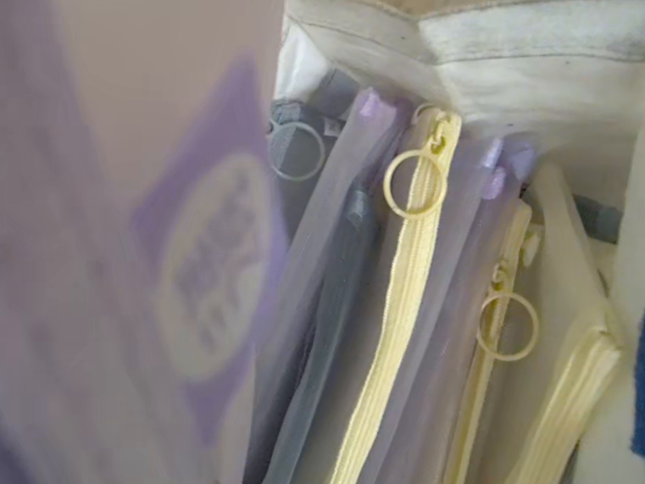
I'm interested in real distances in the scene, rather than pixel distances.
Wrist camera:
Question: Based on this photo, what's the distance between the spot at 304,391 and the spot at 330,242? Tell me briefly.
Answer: Roughly 2.2 in in a straight line.

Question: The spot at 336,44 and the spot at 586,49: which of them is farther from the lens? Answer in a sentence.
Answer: The spot at 336,44, it's more distant.

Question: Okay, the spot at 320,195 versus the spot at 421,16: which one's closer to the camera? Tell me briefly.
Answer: the spot at 421,16

